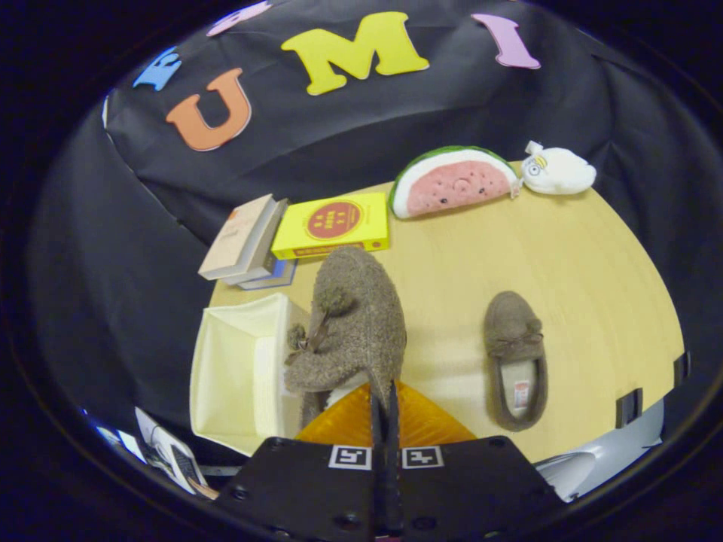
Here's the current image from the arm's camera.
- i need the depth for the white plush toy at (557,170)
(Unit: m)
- 0.366 meters
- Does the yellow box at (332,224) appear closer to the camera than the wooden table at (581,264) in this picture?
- no
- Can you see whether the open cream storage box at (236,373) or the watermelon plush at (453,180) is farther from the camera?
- the watermelon plush
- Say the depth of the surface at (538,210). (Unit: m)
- 0.451 meters
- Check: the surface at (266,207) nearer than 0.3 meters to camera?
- no
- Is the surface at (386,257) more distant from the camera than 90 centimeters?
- no
